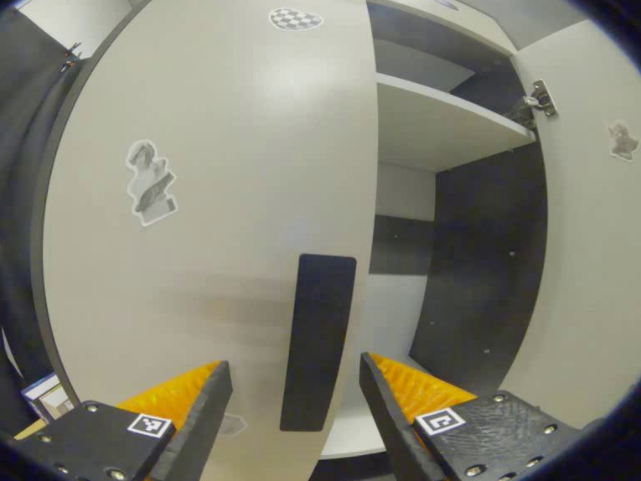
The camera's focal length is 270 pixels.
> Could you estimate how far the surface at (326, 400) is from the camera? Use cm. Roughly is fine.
Around 14cm.
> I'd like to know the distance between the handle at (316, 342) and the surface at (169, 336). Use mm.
Around 102mm.
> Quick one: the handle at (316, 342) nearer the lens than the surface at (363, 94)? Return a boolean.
True
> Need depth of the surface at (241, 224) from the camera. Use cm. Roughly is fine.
Around 16cm.
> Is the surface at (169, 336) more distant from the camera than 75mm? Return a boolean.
True
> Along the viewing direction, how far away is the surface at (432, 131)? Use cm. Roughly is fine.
Around 29cm.
